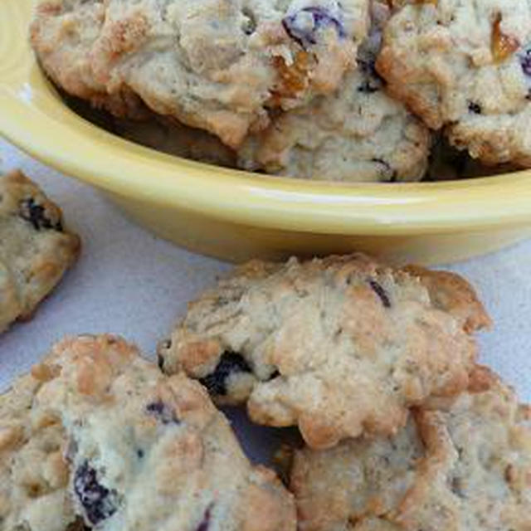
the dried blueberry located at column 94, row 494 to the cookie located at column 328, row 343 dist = 2.3 in
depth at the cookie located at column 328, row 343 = 12.6 in
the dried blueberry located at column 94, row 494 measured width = 0.3 in
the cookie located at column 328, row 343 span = 2.7 in
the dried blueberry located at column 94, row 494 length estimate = 0.4 in
